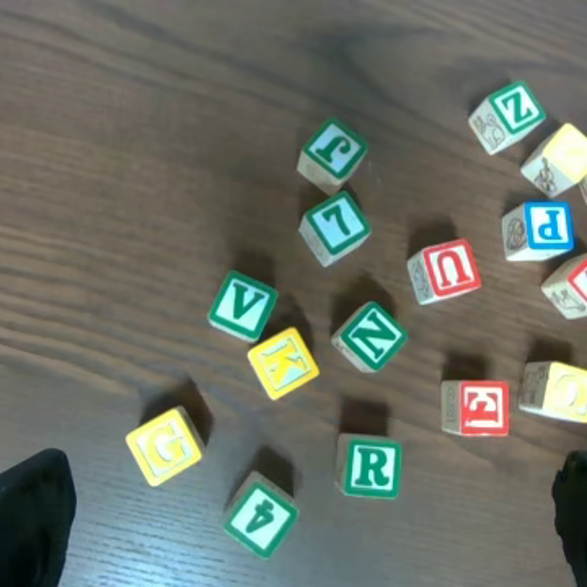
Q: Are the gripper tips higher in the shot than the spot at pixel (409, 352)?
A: No.
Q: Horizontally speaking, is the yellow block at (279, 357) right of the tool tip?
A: no
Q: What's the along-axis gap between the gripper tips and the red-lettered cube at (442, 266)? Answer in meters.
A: Roughly 0.214 meters.
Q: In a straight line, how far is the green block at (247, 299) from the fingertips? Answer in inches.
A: Approximately 7.9 inches.
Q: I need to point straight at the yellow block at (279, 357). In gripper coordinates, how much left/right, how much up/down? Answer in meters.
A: Aligning the claw with the yellow block at (279, 357) in gripper coordinates takes 0.016 meters to the left and 0.086 meters down.
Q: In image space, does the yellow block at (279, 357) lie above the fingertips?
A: Yes.
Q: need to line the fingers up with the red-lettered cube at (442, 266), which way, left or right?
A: Hmm, right.
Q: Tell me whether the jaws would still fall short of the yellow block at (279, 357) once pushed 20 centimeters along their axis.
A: no
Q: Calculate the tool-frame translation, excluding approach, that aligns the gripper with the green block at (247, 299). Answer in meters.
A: The alignment correction needed for the green block at (247, 299) in the tool frame is 0.034 meters to the left and 0.059 meters down.
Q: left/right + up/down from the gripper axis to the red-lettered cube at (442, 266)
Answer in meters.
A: Shift 0.077 meters to the right and 0.049 meters down.
